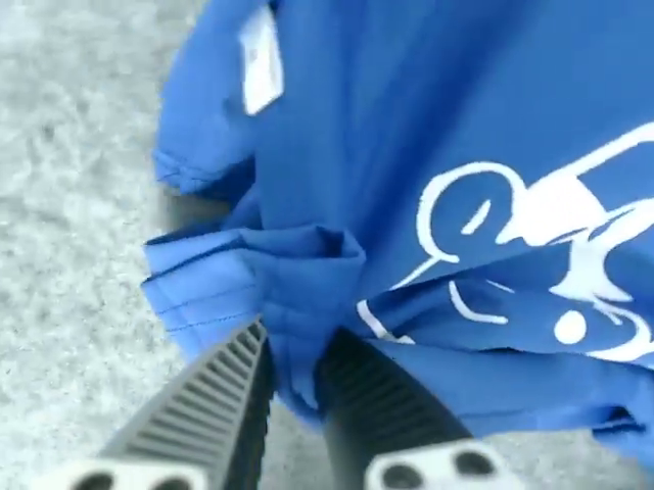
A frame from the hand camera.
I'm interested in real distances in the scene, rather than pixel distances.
**Let me check the distance from point x=363, y=375 to point x=153, y=187. Use a full sentence.**
The estimated distance from point x=153, y=187 to point x=363, y=375 is 9.7 cm.

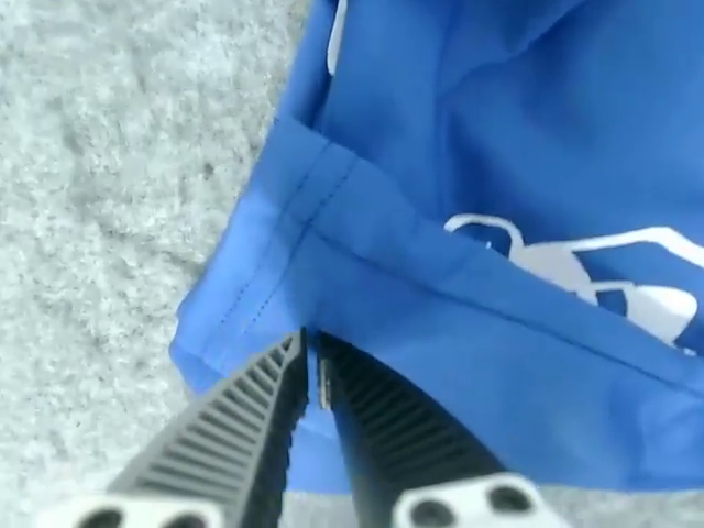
**Let me check the distance from point x=499, y=202 to point x=688, y=39. Use a full sentence.**
The estimated distance from point x=688, y=39 to point x=499, y=202 is 6.2 cm.

